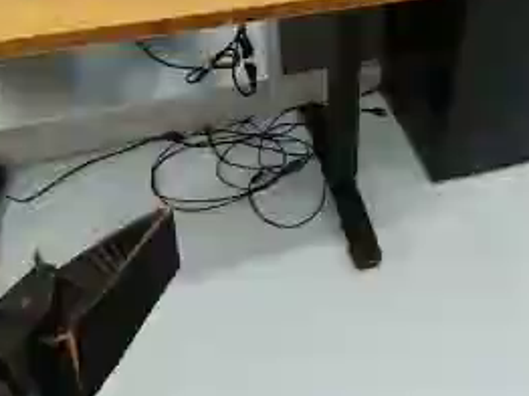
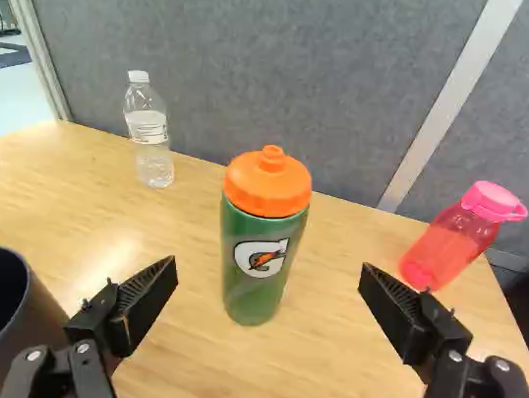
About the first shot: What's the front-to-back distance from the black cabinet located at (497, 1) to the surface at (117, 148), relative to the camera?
approximately 64 centimeters

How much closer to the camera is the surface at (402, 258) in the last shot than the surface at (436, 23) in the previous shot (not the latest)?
64 centimeters

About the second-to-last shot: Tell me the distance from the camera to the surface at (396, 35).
approximately 128 centimeters

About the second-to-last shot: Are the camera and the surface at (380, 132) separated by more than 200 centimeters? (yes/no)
no

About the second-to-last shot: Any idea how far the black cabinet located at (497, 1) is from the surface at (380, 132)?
approximately 60 centimeters

